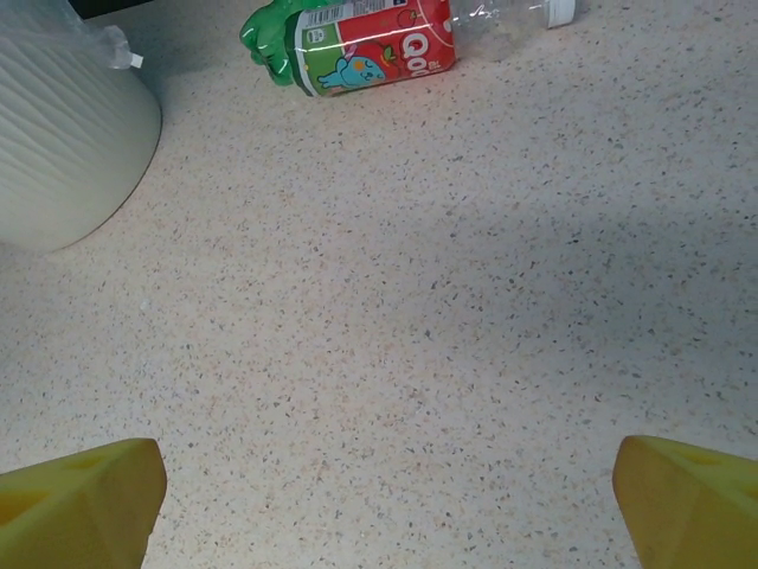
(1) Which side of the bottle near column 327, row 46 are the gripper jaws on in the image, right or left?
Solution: Right.
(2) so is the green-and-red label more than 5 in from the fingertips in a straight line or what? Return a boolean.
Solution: True
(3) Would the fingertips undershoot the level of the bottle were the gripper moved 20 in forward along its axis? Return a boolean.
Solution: False
